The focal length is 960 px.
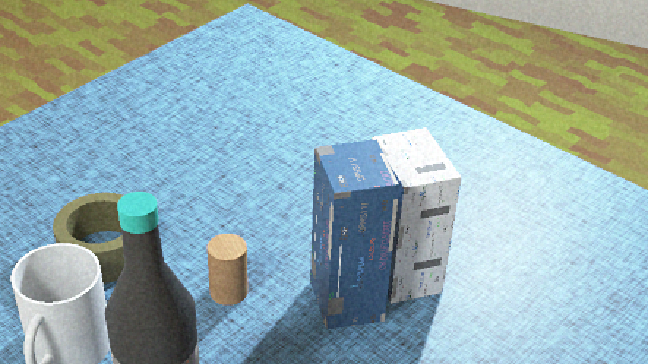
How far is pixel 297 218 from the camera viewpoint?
117.5cm

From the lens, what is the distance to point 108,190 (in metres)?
1.205

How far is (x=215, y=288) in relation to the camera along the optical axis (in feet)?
3.423

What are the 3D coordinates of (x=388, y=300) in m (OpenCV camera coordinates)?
(0.070, 0.131, 1.070)

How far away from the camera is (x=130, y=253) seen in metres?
0.731

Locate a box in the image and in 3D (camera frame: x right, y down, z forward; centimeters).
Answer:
[420,214], at (9.7, 3.3, 99.5)

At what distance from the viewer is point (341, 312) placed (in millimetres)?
1019

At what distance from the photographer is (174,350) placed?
77.5 centimetres

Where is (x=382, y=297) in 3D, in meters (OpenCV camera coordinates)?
(0.061, 0.122, 1.020)

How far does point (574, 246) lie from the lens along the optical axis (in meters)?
1.152

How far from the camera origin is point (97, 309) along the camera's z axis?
0.943m
